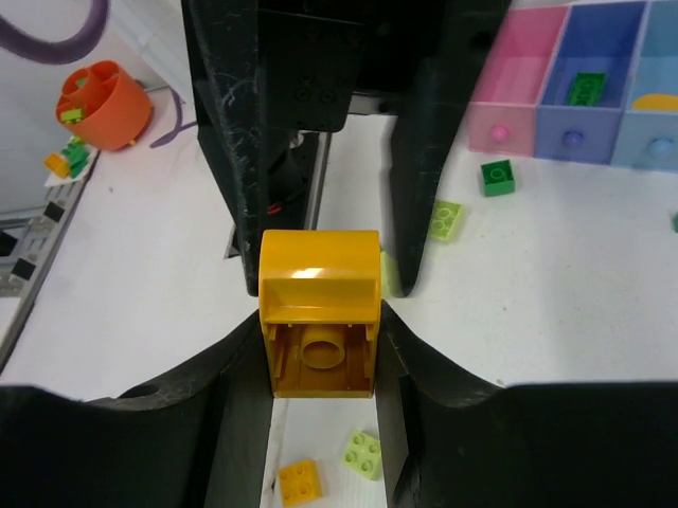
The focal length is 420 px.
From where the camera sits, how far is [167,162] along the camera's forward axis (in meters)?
0.722

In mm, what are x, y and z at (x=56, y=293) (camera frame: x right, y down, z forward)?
(-447, 58, 651)

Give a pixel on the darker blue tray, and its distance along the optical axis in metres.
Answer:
[625, 32], 0.470 metres

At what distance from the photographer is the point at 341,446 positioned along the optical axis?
1.282 ft

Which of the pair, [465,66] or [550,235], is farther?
[550,235]

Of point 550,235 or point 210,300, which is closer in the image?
point 550,235

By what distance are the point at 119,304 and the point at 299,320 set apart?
567mm

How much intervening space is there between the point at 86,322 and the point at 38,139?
0.579 meters

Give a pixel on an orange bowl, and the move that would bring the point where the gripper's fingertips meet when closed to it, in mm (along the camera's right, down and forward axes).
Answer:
(104,104), offset (-401, -282, 562)

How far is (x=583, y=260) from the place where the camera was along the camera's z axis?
0.399 m

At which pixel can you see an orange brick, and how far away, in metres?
[318,307], 0.117 metres

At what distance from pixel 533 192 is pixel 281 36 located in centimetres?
38.6

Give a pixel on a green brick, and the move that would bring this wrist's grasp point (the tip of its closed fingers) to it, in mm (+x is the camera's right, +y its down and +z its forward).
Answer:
(585, 88), offset (288, -215, 331)

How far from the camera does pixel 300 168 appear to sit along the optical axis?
1.912ft

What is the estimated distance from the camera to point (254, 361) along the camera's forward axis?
0.101m

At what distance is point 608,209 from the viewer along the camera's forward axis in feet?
1.362

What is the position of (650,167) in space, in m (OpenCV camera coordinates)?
(0.312, -0.090, 0.416)

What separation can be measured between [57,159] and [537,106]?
2.797ft

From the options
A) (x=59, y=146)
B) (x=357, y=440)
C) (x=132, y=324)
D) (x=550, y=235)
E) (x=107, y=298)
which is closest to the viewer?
(x=357, y=440)

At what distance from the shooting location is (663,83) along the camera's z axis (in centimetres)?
45.9

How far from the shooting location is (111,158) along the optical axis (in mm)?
792
